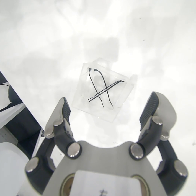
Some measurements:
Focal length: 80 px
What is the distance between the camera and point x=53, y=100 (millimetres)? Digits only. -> 231
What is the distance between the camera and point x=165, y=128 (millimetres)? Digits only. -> 71
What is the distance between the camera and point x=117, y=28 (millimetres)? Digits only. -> 135
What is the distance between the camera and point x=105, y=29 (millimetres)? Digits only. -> 140
